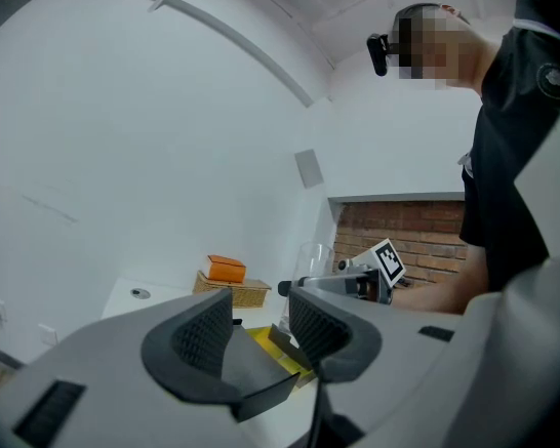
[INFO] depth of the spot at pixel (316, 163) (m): 0.848
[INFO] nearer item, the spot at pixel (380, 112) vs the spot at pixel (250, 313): spot at pixel (250, 313)
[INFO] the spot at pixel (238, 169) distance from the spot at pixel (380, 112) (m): 0.961
